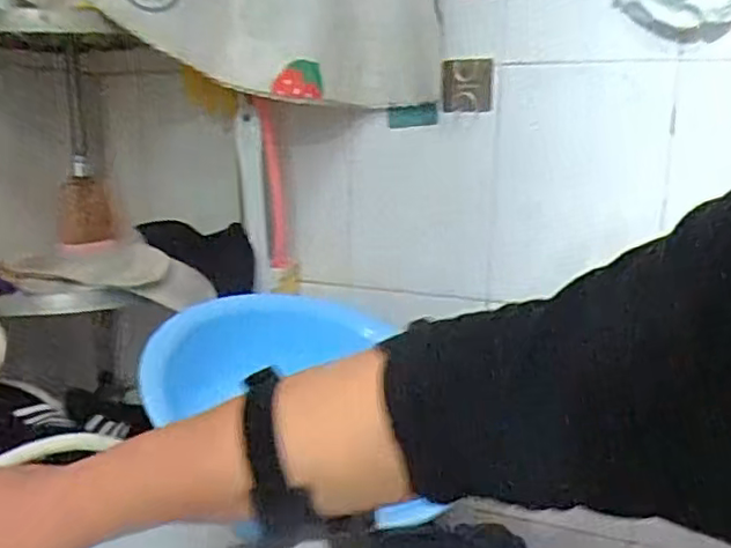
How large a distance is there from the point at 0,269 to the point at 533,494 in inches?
31.19

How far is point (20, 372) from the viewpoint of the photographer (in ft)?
3.516

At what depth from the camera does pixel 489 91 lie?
88.0 centimetres

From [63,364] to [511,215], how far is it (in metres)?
0.718

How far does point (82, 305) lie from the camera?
0.821 m

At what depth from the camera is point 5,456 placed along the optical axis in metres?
0.753

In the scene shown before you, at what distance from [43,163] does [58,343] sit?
28.6 cm

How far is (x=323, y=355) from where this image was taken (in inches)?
34.75

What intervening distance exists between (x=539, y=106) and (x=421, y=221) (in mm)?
229

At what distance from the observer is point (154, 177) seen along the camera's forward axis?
1.243 metres

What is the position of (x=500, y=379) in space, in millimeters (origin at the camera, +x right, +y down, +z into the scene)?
(60, 47, 319)

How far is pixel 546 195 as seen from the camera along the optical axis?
3.150ft

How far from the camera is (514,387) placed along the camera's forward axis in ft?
1.029

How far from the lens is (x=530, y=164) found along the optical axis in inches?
36.96

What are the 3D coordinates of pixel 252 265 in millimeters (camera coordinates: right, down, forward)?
(-161, -12, 1005)

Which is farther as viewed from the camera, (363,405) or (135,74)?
(135,74)

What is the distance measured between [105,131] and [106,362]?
1.250 ft

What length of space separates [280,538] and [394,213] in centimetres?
66.2

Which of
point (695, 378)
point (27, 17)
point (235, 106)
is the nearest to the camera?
point (695, 378)

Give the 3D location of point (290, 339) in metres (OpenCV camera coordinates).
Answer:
(-0.092, 0.081, 0.870)

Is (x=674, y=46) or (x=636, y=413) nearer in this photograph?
(x=636, y=413)

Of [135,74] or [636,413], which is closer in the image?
[636,413]

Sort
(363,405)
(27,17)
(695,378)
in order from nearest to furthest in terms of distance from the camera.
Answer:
(695,378) < (363,405) < (27,17)
